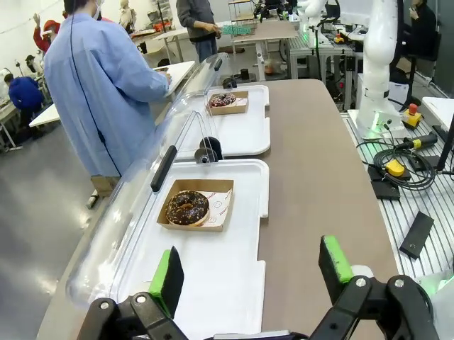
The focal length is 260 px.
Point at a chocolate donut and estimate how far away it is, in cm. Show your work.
Pixel: (188, 208)
Edge pixels: (167, 208), (208, 208)
Apparent size = 208 - 167 = 41 px
Actual size ~ 8.8 cm
Depth = focal length * actual size / apparent size = 260 * 8.8 / 41 = 55.8 cm
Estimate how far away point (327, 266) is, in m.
0.117
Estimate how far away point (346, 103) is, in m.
2.447
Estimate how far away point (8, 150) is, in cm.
335.9
